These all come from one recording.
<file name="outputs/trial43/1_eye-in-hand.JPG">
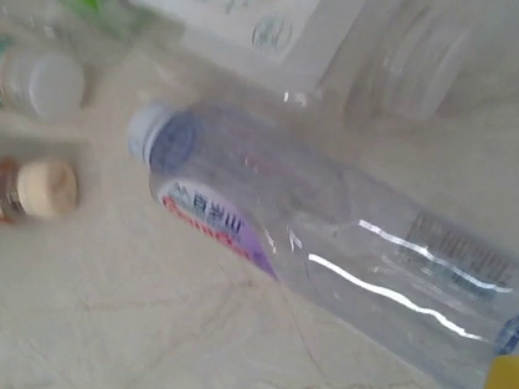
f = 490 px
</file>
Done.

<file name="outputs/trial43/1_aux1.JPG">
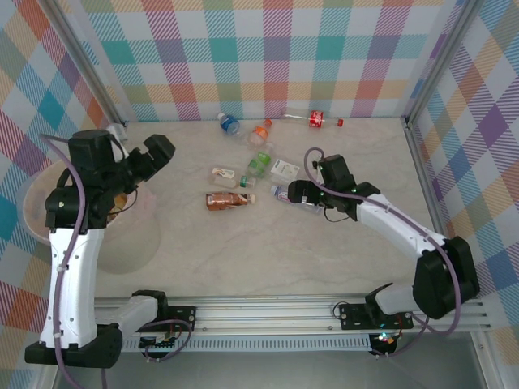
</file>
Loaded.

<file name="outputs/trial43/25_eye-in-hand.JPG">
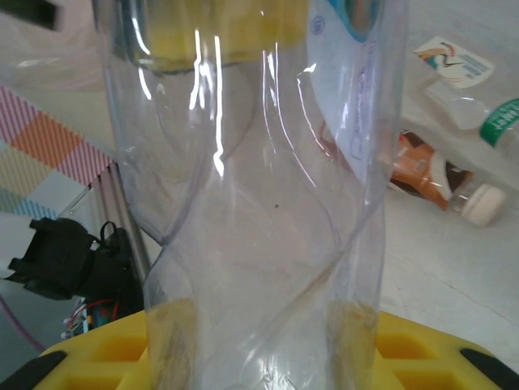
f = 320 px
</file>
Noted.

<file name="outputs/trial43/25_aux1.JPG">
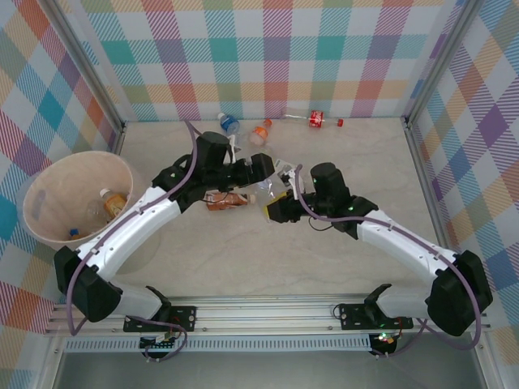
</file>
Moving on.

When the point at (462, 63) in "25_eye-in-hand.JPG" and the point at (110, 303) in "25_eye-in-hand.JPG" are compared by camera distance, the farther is the point at (110, 303) in "25_eye-in-hand.JPG".
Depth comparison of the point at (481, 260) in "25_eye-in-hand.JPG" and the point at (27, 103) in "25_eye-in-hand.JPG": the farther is the point at (27, 103) in "25_eye-in-hand.JPG".
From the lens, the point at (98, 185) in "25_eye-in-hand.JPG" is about twenty-six inches away.
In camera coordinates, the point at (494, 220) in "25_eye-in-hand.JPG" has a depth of ten inches.
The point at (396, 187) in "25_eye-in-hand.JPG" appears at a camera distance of eleven inches.
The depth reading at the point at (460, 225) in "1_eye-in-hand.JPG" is eight inches.
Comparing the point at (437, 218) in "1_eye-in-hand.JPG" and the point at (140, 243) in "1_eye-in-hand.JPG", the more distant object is the point at (140, 243) in "1_eye-in-hand.JPG".
